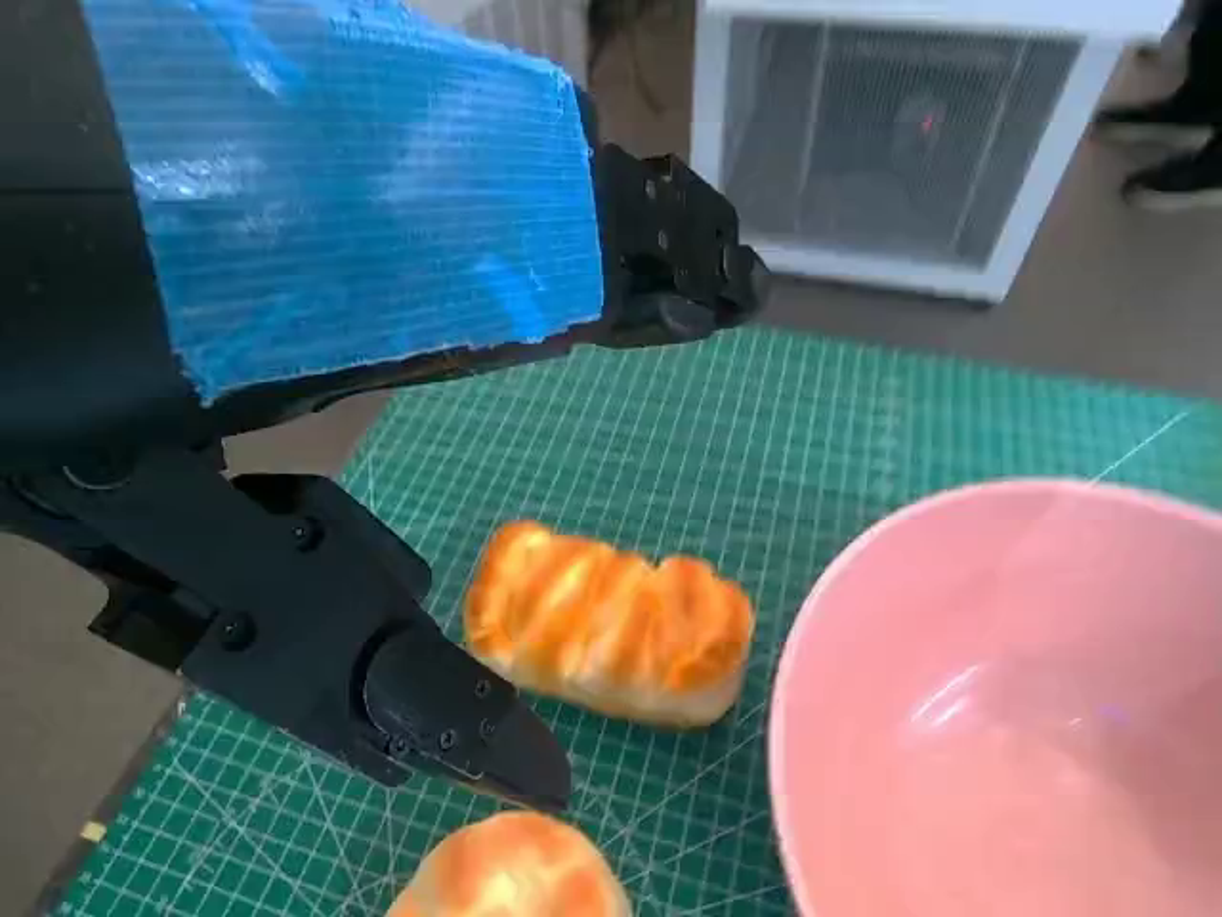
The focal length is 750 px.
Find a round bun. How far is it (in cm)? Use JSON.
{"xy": [506, 874], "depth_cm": 21.6}
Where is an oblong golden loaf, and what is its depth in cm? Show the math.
Location: (608, 623)
Endpoints: (467, 594), (748, 659)
Apparent size = √((748 − 467)² + (659 − 594)²) = 288 px
Actual size ≈ 10.8 cm
Distance from the camera = focal length × actual size ÷ apparent size = 750 × 10.8 ÷ 288 = 28.1 cm
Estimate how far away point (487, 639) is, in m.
0.278
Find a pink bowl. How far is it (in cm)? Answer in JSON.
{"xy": [1012, 709], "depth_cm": 27.2}
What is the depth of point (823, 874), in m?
0.213
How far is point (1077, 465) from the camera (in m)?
0.362
